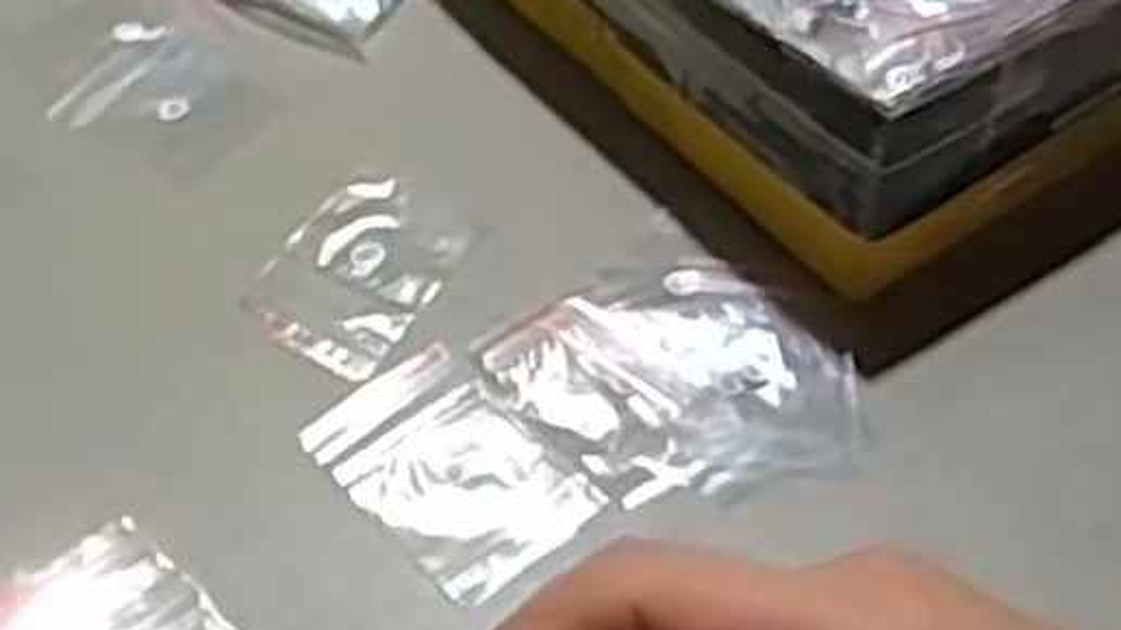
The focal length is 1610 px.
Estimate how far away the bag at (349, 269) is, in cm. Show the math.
Endpoints: (417, 192), (299, 359)
Actual span: about 5.9 cm
Span in the image = sqrt((417 - 299)^2 + (359 - 192)^2) = 204 px
Distance from the camera = focal length * actual span / span in the image = 1610 * 5.9 / 204 = 46.6 cm
